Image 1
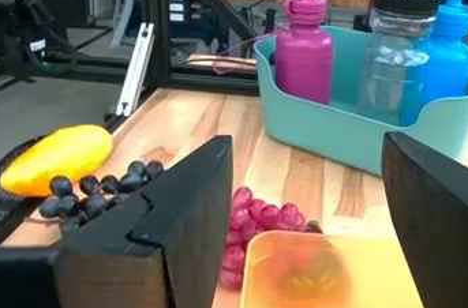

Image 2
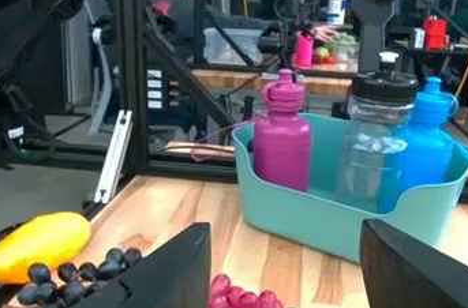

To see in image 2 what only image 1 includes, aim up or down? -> down
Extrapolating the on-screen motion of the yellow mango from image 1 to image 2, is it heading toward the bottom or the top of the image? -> the bottom
